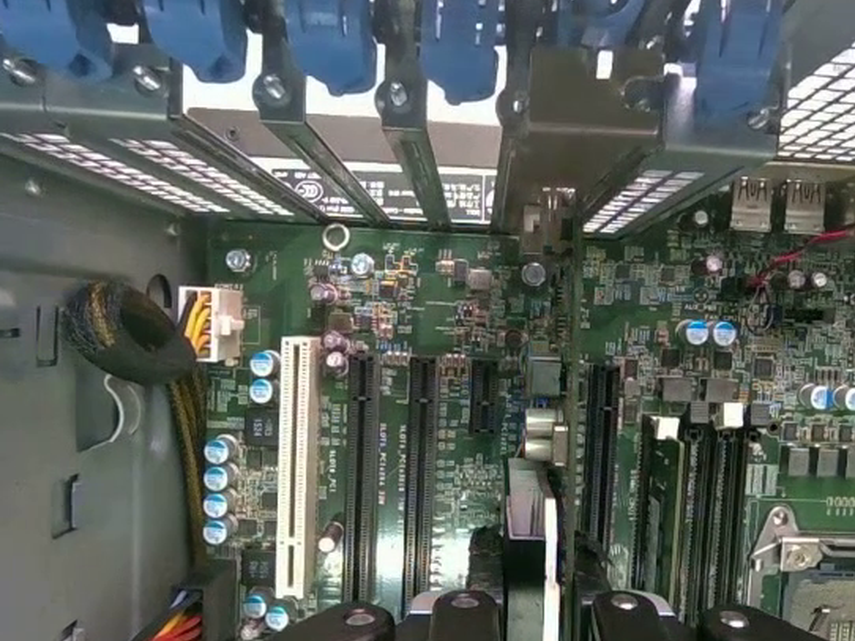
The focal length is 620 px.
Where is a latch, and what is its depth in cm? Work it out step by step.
Position in the image: (458, 38)
Edges: (421, 40), (496, 40)
Span in the image = 496 - 421 = 75 px
Actual span ≈ 1.1 cm
Distance = focal length * actual span / span in the image = 620 * 1.1 / 75 = 9.1 cm
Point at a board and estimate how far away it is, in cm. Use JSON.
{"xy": [396, 292], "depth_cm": 21.1}
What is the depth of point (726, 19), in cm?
8.8
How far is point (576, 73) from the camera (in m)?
0.102
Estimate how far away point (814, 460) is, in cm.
21.8
